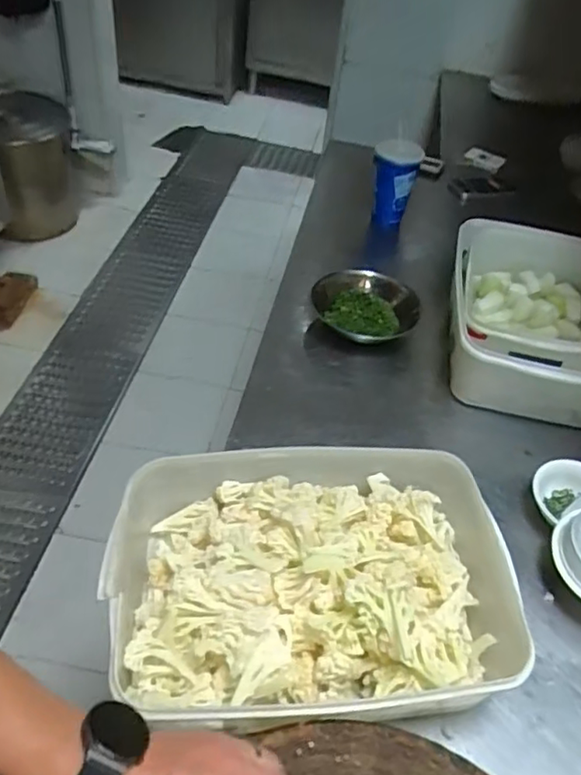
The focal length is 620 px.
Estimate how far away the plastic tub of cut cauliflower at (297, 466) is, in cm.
65.3
